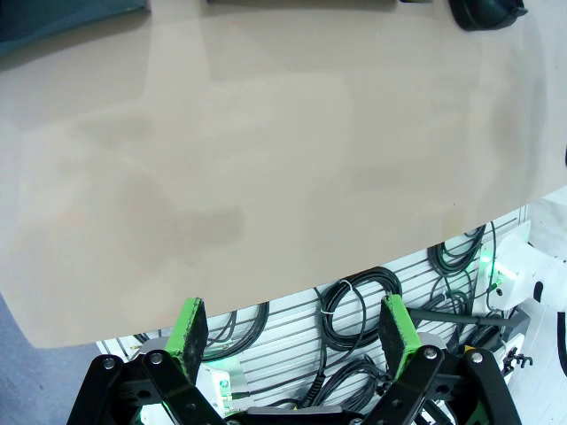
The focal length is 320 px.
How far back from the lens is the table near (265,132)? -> 307 millimeters
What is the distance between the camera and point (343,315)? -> 586 millimeters
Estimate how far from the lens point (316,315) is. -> 567 millimeters
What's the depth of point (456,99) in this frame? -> 364 millimeters
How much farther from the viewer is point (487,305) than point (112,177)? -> 414 millimeters
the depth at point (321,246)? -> 362 millimeters
